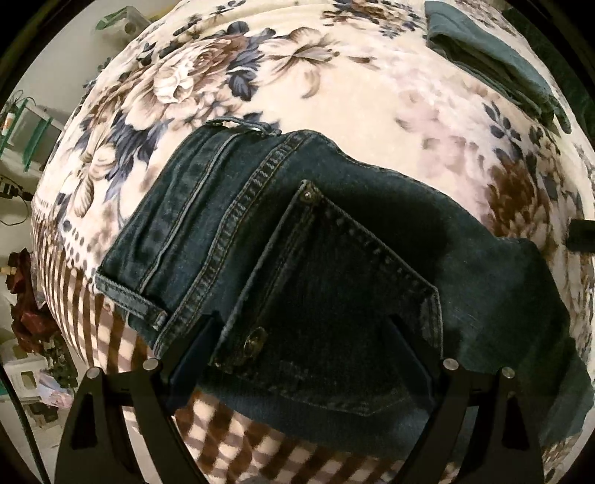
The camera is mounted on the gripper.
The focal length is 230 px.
From the lens, the floral blanket at (353, 92) is about 16.2 centimeters away.
Looking at the point at (121, 348) and the point at (132, 127), what sits nearer the lens is the point at (121, 348).
The photo places the point at (378, 132) at a depth of 15.5 centimeters.
